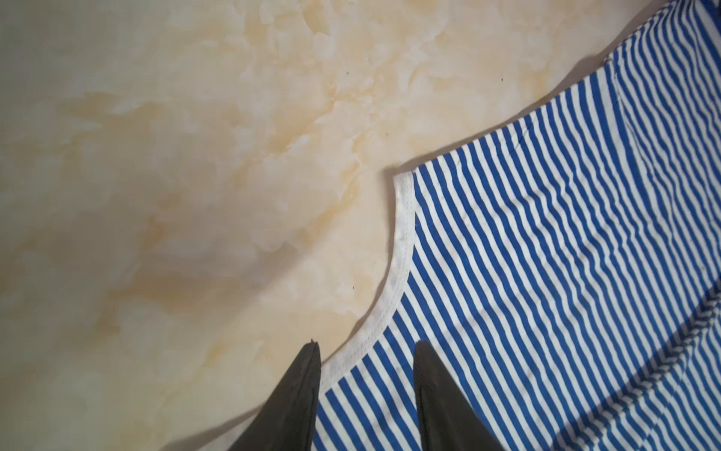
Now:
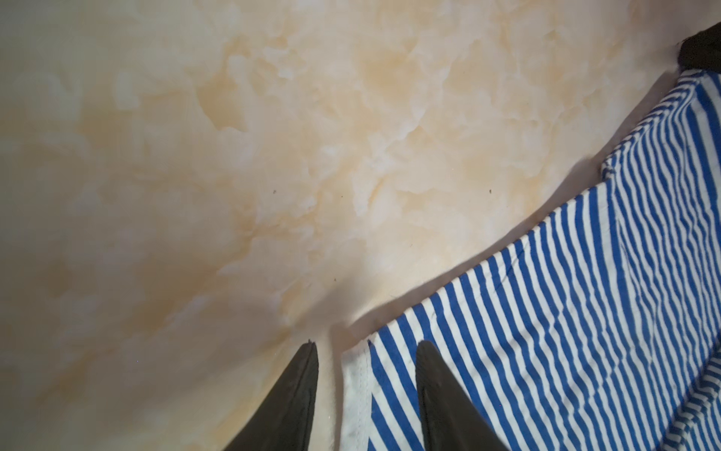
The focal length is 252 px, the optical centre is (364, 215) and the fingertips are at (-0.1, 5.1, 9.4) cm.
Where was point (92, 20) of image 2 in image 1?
out of view
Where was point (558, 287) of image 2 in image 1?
[567, 157]
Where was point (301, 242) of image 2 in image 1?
[364, 107]
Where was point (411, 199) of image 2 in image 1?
[439, 82]
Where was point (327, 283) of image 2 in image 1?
[382, 136]
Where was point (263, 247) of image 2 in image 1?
[341, 108]
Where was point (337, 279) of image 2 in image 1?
[388, 134]
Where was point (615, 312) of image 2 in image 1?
[627, 187]
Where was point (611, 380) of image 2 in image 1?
[628, 247]
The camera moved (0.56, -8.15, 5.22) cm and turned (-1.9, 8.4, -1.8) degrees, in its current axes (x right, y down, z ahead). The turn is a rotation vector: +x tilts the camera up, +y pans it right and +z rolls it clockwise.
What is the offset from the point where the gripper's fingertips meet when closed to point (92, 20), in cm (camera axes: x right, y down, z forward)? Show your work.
Same point in image 1: out of view, so can't triangulate
Estimated depth: about 8.3 cm
Right of the camera: about -9.0 cm
Down from the camera: about -6.1 cm
From the fingertips = (right, down, depth) - fingertips = (-9.0, -6.1, 8.3) - (-0.1, 5.1, 9.4) = (-8.9, -11.2, -1.1) cm
Is that point where the fingertips would close? no
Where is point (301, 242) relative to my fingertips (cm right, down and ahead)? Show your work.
Same point in image 1: (364, 107)
Lens distortion: small, but non-square pixels can throw off triangulation
Estimated depth: about 10.6 cm
Right of the camera = (x - centre x) * depth / focal length = (301 - 364) * 10.6 / 252 = -2.6 cm
Down from the camera = (y - centre y) * depth / focal length = (242 - 215) * 10.6 / 252 = 1.1 cm
From the fingertips = (right, down, depth) - fingertips = (-2.6, 1.1, 10.6) - (-0.1, 5.1, 9.4) = (-2.5, -4.0, 1.2) cm
Is that point where the fingertips would close? no
